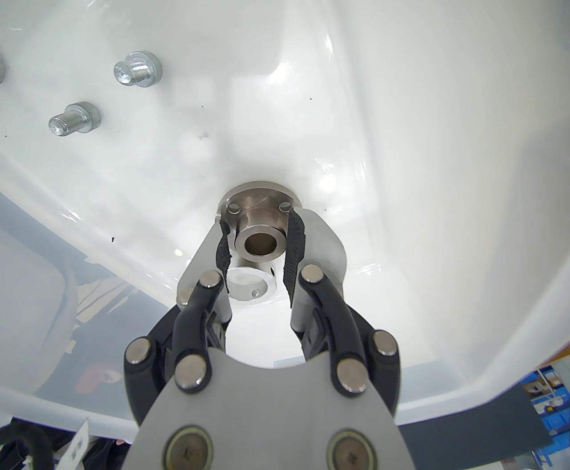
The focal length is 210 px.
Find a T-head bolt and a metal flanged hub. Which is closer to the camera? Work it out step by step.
T-head bolt: pixel (82, 116), depth ≈ 9.0 cm
Metal flanged hub: pixel (254, 209), depth ≈ 12.2 cm
Compare the depths: 9.0 < 12.2
Closer: T-head bolt
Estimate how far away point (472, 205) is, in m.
0.140
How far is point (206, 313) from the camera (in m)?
0.076
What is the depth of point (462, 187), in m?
0.129
